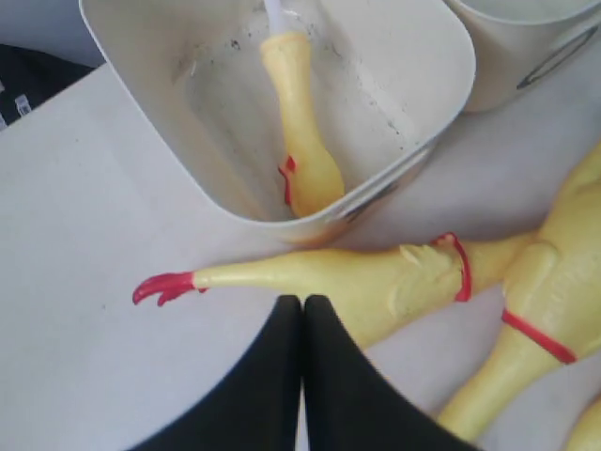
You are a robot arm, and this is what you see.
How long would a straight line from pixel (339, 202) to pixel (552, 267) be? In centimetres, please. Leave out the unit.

13.5

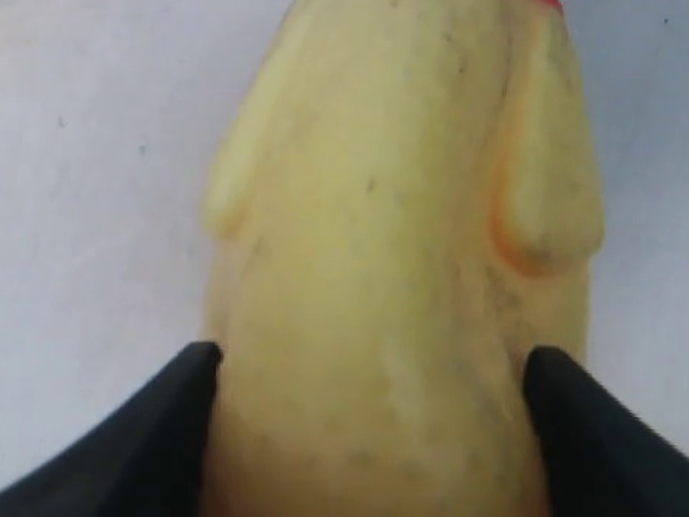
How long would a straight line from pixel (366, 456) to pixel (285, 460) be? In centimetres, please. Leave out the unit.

1.0

